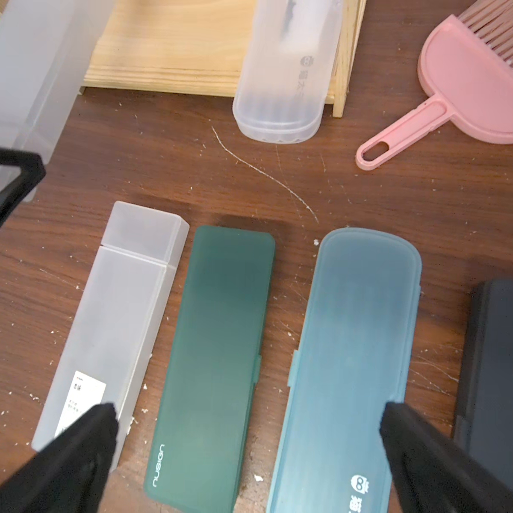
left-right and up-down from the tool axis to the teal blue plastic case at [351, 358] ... Right by 8.4 cm, down by 6.9 cm
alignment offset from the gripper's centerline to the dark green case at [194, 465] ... Left by 3.1 cm, down by 13.5 cm
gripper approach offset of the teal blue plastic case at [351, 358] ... 9.6 cm
